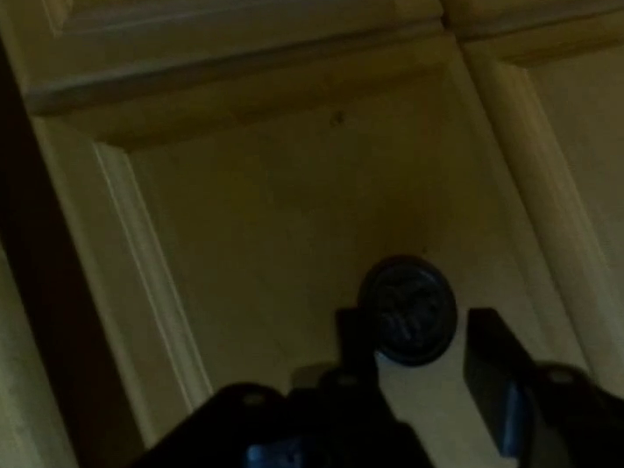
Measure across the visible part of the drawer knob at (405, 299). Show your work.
True size ≈ 3.0 cm
Edges: (389, 258), (430, 362)
Size in pixels = √((430 - 389)² + (362 - 258)²) = 112 px
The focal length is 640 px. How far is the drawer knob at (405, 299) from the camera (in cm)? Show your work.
Depth = focal length × true size / size in pixels = 640 × 3.0 / 112 = 17.1 cm
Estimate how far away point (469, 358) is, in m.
0.169
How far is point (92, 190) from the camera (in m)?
0.178
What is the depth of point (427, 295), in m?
0.175
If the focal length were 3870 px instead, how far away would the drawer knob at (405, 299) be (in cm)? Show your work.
Depth = focal length × true size / size in pixels = 3870 × 3.0 / 112 = 103.7 cm
